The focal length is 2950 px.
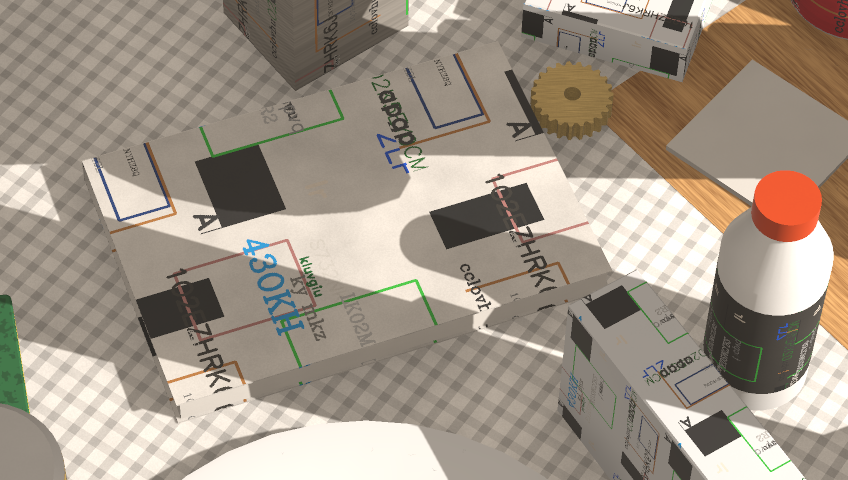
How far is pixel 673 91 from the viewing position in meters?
1.514

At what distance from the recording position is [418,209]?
4.753 feet

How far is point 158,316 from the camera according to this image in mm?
1410

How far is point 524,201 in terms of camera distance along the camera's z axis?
1.453 m

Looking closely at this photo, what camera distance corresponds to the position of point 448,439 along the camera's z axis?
4.517 ft

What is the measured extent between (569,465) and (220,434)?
6.51 inches

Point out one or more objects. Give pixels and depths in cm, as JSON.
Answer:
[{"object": "bottle", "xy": [770, 291], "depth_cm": 132.5}, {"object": "gear", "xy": [571, 100], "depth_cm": 150.9}]

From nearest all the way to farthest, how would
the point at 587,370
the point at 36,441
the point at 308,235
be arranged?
the point at 36,441
the point at 587,370
the point at 308,235

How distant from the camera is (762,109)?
1504 mm

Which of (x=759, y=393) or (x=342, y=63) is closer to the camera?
(x=759, y=393)

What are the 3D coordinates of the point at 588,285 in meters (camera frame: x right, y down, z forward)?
(0.080, 0.022, 1.436)

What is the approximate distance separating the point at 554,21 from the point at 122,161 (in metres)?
0.234

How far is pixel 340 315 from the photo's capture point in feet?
4.634

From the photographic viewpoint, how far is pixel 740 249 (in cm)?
132.6

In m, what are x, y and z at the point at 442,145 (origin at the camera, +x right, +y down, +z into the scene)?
(0.009, -0.047, 1.471)

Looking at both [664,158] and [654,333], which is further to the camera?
[664,158]

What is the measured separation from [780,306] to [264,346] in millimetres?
248

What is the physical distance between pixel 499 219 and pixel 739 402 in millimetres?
196
